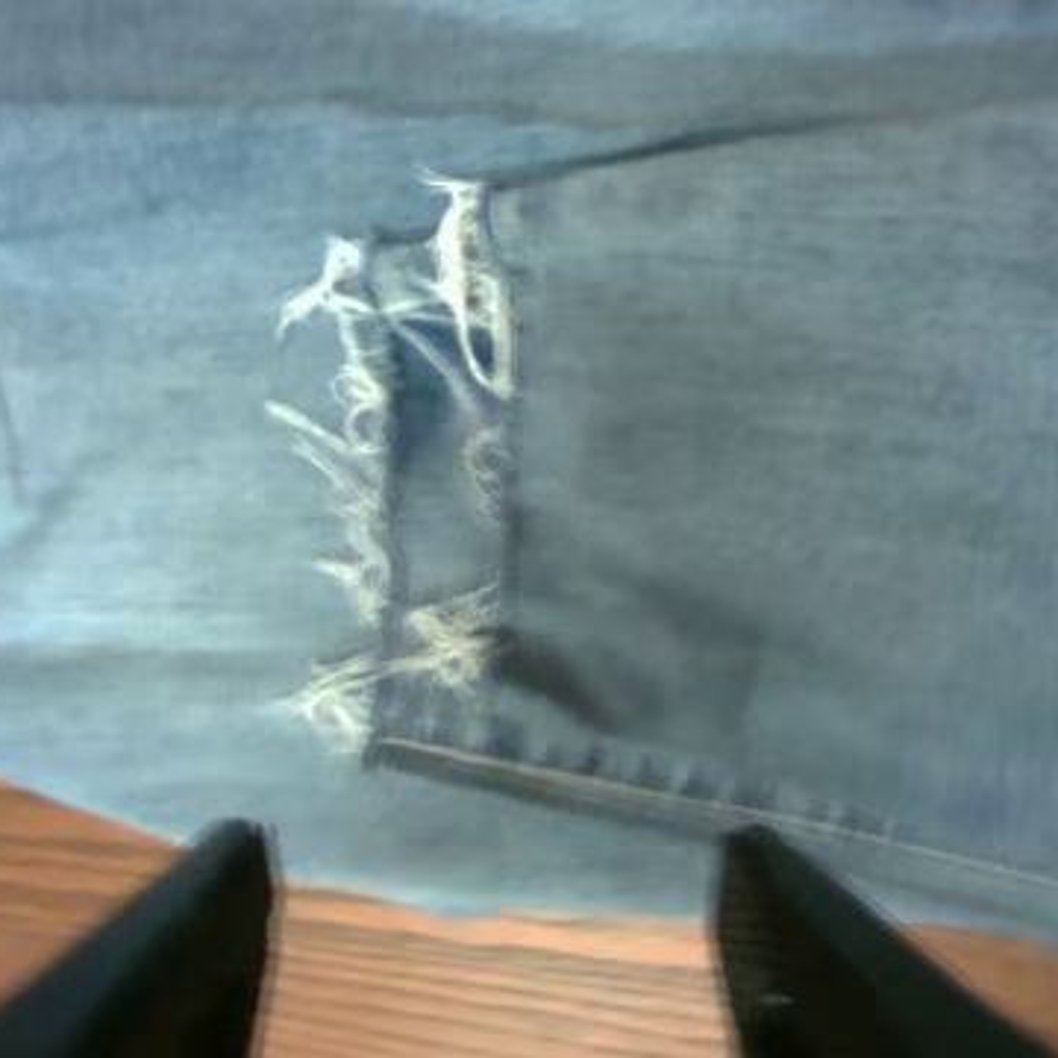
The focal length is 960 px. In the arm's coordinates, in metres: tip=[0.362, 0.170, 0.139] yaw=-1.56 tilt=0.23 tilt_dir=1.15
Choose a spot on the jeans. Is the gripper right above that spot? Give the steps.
Jeans: at (803, 368)
Spot straight below the gripper: (620, 473)
Error right in the image: about 0.040 m
Error up in the image: about 0.028 m
Image right, in the arm's axes = (cos(yaw), sin(yaw)) = (cos(-1.56), sin(-1.56)) = (0.011, -1.000)
Image up, in the arm's axes = (-sin(yaw), cos(yaw)) = (1.000, 0.011)
Move = error right * image right + error up * image up = 0.040 * (0.011, -1.000) + 0.028 * (1.000, 0.011) = (0.028, -0.040) m
Goal = tip + move = (0.362, 0.170) + (0.028, -0.040) = (0.390, 0.130) m
Length of the move = sqrt(0.028^2 + (-0.040)^2) = 0.049 m
Lined up (within 0.02 m)? 0.049 >= 0.02, so no
